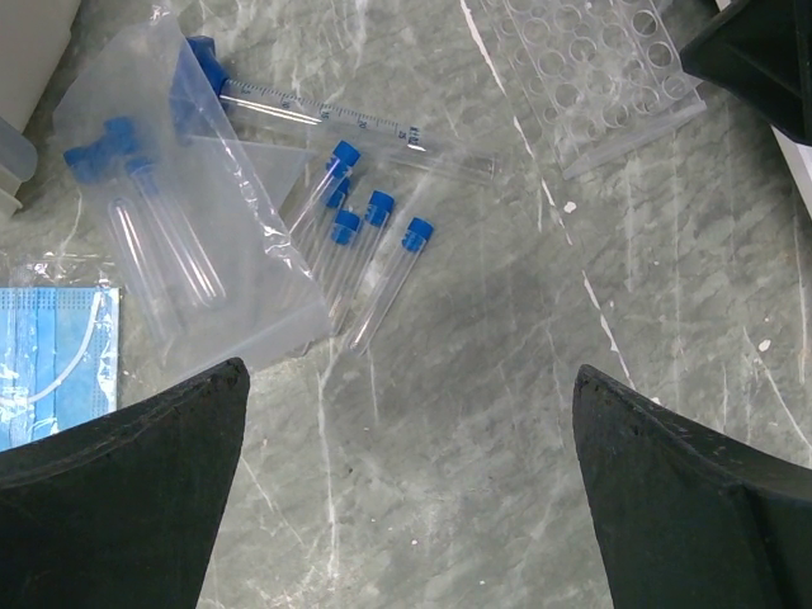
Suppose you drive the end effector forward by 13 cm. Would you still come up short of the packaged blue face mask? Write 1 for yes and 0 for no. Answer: 0
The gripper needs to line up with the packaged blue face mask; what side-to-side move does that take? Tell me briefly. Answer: Close to 21.5 cm left.
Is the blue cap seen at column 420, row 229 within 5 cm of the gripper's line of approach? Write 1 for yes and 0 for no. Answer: 0
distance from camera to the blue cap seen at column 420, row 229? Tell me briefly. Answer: Estimated at 30.0 cm.
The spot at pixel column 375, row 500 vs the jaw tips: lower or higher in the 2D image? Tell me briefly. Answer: In the 2D image, the spot at pixel column 375, row 500 appears lower than the jaw tips.
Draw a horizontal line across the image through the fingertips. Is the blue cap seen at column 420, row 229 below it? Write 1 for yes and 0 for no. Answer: 0.
